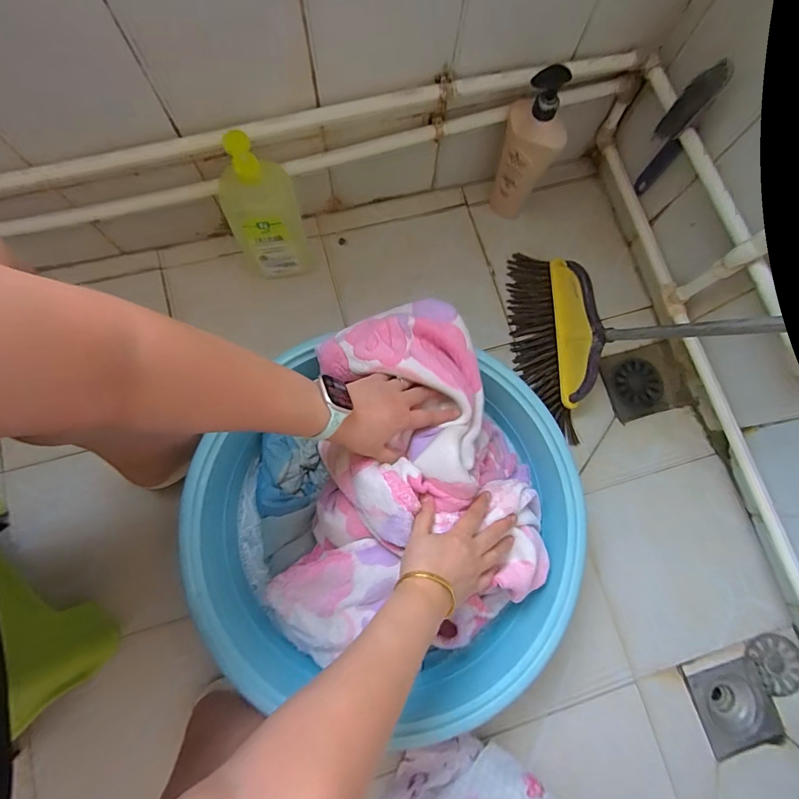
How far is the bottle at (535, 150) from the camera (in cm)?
71.6
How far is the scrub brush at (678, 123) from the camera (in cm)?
67.2
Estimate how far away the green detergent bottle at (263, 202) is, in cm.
68.4
